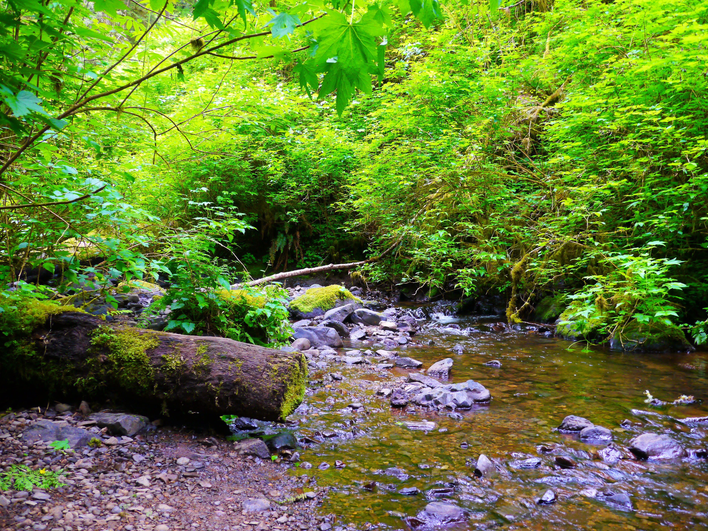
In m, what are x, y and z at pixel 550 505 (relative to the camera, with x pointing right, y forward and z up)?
(1.33, 2.78, -1.62)

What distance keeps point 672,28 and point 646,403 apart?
7014mm

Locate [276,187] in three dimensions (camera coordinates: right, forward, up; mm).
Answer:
(-2577, 13852, 2577)

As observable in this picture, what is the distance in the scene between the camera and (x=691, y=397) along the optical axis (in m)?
4.52

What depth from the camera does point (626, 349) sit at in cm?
675

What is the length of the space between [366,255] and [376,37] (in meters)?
11.6

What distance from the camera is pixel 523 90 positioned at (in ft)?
34.8

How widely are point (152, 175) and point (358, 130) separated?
249 inches

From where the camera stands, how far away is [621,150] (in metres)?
6.88

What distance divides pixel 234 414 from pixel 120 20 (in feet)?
9.28

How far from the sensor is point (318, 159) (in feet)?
41.9

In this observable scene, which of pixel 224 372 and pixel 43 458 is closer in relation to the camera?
pixel 43 458

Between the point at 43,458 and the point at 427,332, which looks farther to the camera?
the point at 427,332

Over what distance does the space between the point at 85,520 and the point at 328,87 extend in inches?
100

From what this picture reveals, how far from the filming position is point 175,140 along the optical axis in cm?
1148

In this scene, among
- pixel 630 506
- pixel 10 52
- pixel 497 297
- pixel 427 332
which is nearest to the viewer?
pixel 10 52

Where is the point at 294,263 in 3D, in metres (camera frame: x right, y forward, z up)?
(-2.09, 14.64, 0.08)

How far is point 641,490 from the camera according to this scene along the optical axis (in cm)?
289

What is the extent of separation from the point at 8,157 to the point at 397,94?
1074 centimetres

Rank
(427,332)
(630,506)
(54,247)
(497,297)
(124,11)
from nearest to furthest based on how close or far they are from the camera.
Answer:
1. (124,11)
2. (630,506)
3. (54,247)
4. (427,332)
5. (497,297)

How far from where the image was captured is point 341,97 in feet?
4.46

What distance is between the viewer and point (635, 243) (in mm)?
7458

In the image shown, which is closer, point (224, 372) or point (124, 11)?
point (124, 11)
